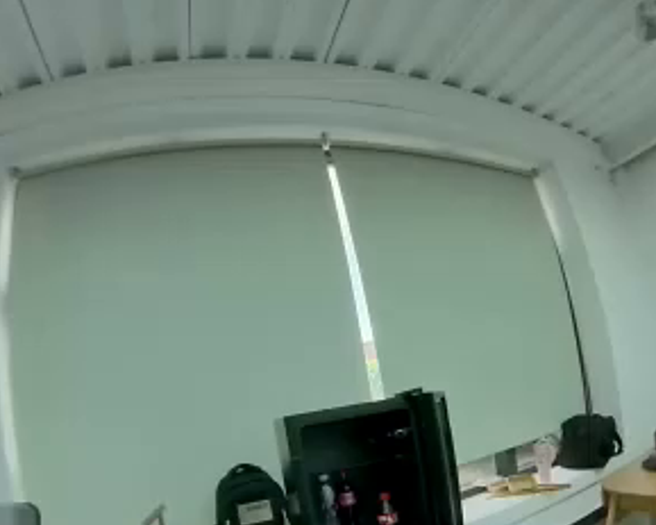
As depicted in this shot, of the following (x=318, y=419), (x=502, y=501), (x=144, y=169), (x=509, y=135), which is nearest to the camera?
(x=318, y=419)

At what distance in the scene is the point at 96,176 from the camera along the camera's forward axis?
1.68 metres

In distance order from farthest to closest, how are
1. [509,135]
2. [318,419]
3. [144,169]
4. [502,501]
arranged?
[509,135]
[144,169]
[502,501]
[318,419]

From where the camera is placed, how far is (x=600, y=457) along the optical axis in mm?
1554

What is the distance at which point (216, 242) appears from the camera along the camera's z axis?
1686mm

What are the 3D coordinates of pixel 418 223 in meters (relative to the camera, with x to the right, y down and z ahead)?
(0.525, -0.238, 2.082)

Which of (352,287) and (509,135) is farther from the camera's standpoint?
(509,135)

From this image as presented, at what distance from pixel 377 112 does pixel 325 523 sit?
2.14 m

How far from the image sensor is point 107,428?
118.2 centimetres

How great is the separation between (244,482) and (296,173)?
5.243 feet

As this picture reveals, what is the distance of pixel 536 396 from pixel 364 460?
60.07 inches

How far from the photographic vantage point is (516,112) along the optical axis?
8.110 ft

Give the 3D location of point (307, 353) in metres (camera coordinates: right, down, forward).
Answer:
(-0.095, 0.418, 1.573)

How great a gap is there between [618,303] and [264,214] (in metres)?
2.50

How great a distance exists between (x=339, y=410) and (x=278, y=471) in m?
0.77

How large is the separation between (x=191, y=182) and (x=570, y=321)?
2.59 metres

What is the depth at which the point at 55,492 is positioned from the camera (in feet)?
3.24

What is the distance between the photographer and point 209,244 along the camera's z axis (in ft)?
5.49

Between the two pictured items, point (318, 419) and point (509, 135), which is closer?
point (318, 419)

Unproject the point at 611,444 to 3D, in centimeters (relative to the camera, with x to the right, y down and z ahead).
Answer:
(179.1, 93.0, 157.7)

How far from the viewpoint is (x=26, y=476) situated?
0.97 m

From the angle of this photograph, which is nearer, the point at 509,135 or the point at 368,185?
the point at 368,185

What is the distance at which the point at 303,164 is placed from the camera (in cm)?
202.6
